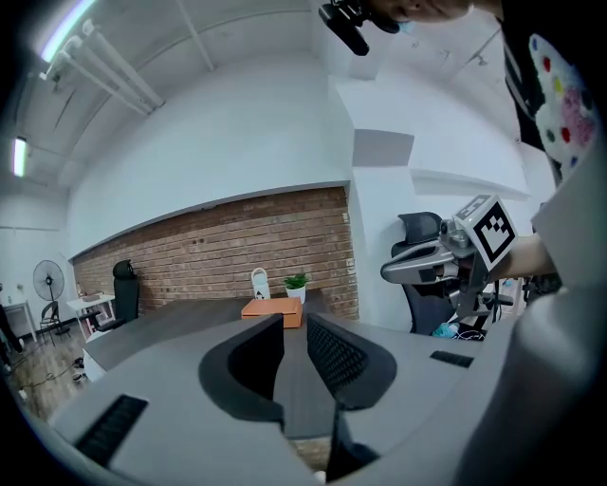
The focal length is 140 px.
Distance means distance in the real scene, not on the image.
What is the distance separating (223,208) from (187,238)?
1.286 ft

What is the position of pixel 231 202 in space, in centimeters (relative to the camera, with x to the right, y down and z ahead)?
(-50.9, -29.3, 95.0)

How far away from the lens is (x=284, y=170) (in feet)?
2.685

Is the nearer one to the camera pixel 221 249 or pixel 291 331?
pixel 291 331

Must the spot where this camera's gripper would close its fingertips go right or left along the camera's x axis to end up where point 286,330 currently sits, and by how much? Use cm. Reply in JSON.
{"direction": "left", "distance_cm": 7.2}

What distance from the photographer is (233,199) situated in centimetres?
87.4

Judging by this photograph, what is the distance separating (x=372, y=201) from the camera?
774 mm

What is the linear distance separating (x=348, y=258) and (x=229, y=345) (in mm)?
980

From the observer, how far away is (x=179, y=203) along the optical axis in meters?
0.802

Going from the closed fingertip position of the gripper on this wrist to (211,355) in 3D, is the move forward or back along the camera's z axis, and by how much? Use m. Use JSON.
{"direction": "back", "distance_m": 0.058}

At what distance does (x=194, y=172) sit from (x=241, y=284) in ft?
2.831

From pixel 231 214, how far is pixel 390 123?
1.174 metres

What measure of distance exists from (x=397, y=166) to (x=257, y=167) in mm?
910

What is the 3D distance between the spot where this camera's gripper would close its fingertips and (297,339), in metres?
0.464

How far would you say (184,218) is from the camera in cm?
94.2

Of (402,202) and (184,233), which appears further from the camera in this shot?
(184,233)

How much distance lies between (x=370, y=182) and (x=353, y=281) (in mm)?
669

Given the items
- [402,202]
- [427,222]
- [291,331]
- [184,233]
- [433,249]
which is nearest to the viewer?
[433,249]

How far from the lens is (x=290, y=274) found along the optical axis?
96.4 cm

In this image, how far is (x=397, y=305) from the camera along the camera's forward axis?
30.25 inches

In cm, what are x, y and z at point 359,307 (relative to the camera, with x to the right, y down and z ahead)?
(41.6, 46.4, 95.3)

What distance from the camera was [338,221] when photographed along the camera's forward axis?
96.9cm

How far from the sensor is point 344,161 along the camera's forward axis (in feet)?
2.697

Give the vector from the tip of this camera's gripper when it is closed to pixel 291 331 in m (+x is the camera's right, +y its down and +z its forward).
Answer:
(-0.052, 0.299, 0.408)

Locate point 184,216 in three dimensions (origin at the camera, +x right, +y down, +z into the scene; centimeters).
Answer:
(-93.8, -21.1, 94.1)

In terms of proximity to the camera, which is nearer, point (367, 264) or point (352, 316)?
point (367, 264)

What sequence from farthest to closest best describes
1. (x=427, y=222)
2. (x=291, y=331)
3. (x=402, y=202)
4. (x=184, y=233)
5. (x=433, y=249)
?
(x=184, y=233) > (x=402, y=202) > (x=427, y=222) > (x=291, y=331) > (x=433, y=249)
